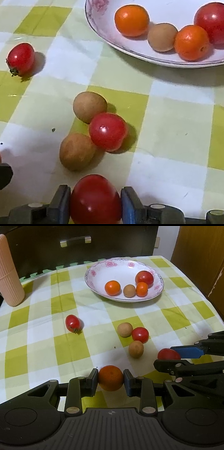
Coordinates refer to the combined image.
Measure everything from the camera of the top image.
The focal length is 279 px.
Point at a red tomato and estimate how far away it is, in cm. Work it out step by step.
Position in the image: (95, 203)
Edges: (73, 222), (116, 190)
Apparent size = sqrt((116 - 73)**2 + (222 - 190)**2) = 54 px
Physical size ~ 2.7 cm
Depth = focal length * physical size / apparent size = 279 * 2.7 / 54 = 14.0 cm
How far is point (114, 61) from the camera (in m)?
0.26
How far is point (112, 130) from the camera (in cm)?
20.0
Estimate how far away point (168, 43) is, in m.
0.24
